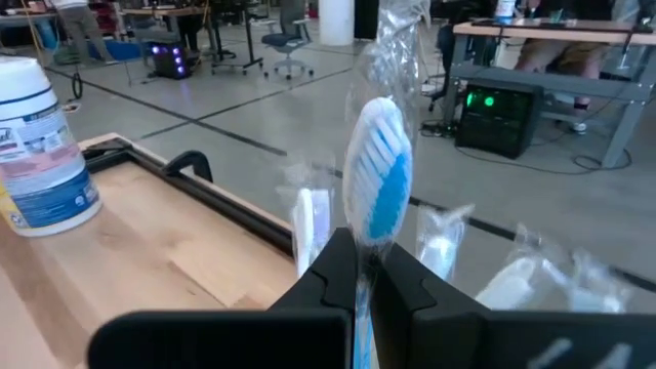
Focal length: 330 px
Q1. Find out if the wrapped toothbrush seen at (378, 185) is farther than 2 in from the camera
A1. yes

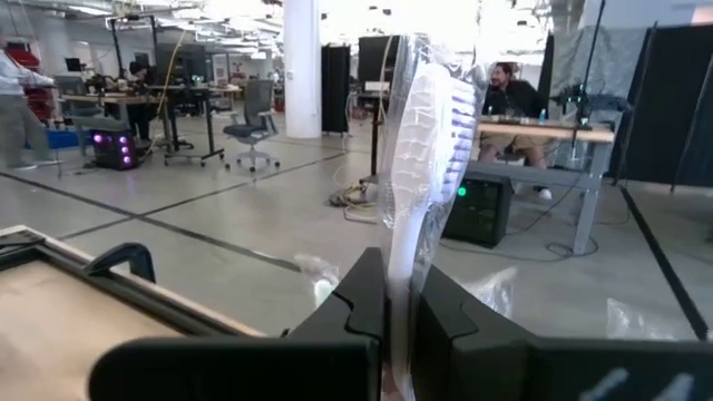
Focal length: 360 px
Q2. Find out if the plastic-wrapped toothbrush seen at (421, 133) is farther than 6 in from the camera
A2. no

